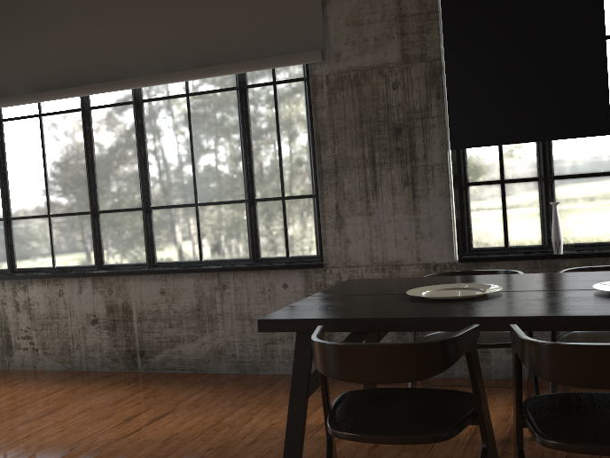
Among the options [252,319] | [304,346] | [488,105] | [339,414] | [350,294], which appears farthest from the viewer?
[252,319]

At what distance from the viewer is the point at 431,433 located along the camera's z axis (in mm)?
3357

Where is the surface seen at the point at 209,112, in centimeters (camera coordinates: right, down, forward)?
(-89, -109, 731)

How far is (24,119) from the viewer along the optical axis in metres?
8.05

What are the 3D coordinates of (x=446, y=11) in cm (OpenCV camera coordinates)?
(114, -175, 643)

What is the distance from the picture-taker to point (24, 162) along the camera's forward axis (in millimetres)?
8091

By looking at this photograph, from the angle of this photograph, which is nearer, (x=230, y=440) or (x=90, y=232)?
(x=230, y=440)

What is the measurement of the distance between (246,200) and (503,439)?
3.27 meters

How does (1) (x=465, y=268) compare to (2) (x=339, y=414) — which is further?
(1) (x=465, y=268)

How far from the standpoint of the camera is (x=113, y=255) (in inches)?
307

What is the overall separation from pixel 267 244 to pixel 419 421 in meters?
3.84

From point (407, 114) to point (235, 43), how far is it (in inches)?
66.7

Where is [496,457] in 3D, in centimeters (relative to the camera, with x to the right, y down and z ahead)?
(88, 106, 367)

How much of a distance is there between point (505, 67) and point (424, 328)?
3245 millimetres

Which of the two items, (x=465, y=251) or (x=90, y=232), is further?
(x=90, y=232)

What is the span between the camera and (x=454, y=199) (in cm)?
660

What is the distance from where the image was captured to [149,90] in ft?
24.7

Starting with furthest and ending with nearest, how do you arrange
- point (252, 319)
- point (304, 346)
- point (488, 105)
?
point (252, 319) → point (488, 105) → point (304, 346)

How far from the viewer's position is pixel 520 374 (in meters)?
3.43

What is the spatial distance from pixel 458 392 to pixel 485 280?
1.27 metres

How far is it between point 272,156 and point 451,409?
12.8 feet

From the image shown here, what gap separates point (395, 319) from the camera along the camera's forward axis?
3813 millimetres

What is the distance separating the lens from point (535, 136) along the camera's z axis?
626cm
